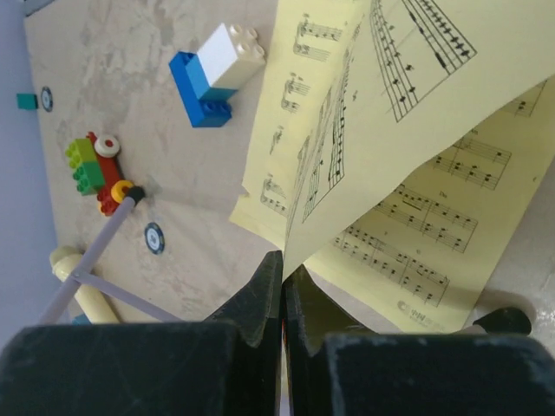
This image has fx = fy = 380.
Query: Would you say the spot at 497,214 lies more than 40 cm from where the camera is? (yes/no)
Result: no
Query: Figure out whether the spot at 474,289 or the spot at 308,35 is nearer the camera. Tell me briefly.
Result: The spot at 474,289, it seems.
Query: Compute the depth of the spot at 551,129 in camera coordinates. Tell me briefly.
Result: Depth: 19 cm.
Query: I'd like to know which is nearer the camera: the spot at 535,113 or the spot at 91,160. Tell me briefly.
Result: the spot at 535,113
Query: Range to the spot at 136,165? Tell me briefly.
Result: Somewhere near 46 cm.
